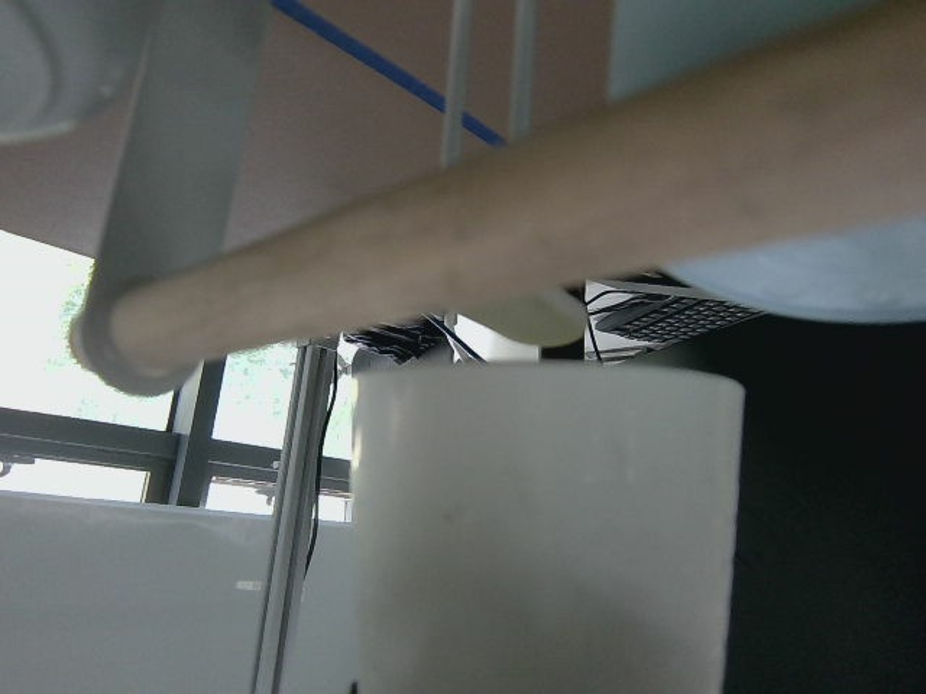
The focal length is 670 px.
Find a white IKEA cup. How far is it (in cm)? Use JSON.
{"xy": [544, 516], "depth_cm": 8.2}
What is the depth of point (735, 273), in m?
0.093
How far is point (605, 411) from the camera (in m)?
0.083
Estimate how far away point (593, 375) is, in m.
0.083
